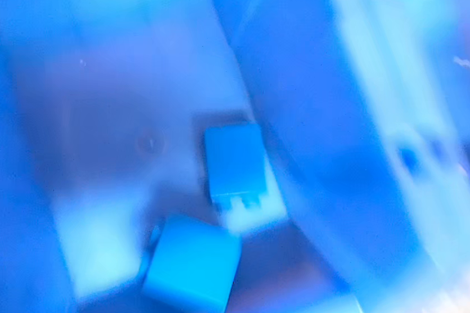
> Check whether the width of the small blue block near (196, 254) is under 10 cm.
Yes.
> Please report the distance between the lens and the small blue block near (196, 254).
About 18.6 cm.
